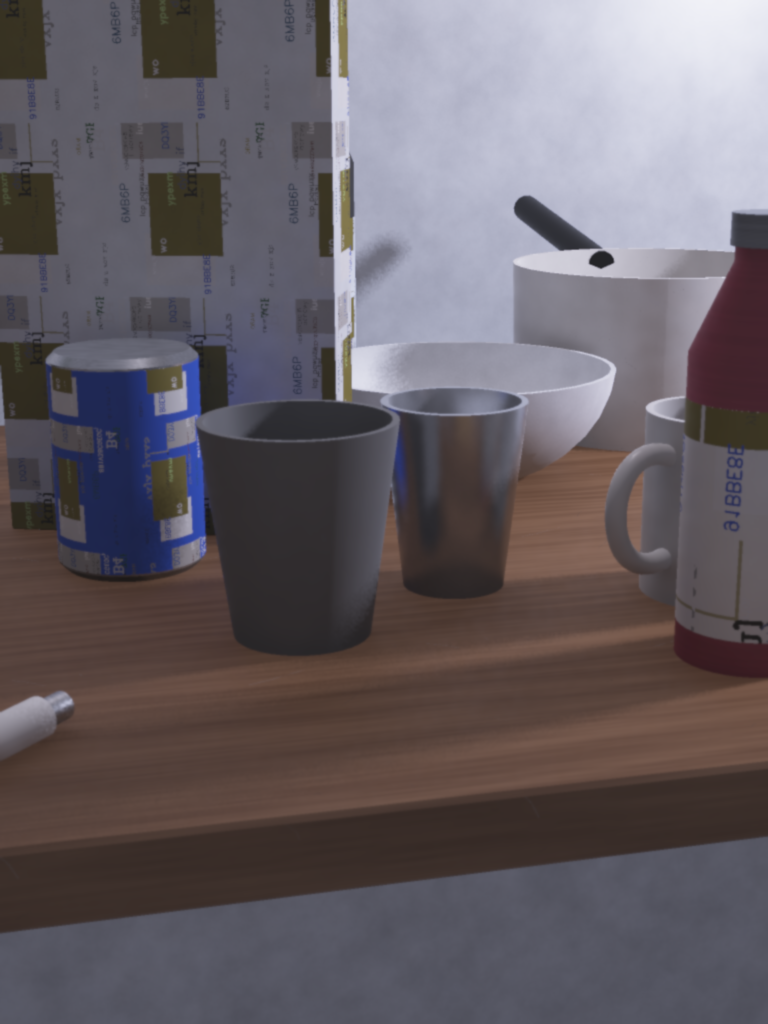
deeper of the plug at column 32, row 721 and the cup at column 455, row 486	The cup
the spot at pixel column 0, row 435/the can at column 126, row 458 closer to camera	The can at column 126, row 458
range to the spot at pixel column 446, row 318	56 inches
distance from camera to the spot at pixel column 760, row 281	23 inches
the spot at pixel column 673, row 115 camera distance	56 inches
